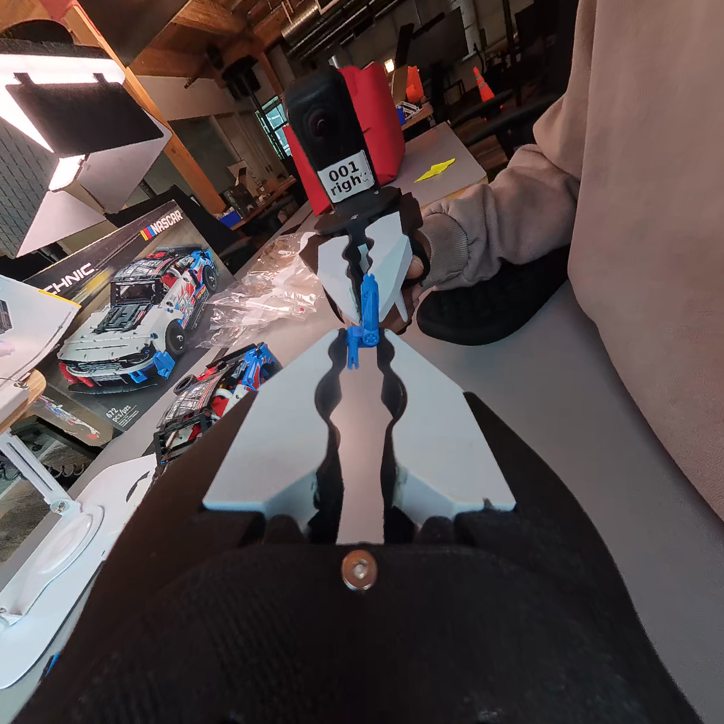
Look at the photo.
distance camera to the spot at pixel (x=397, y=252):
0.18 m
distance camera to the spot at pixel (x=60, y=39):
1.41 m
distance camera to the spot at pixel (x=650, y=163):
0.16 m
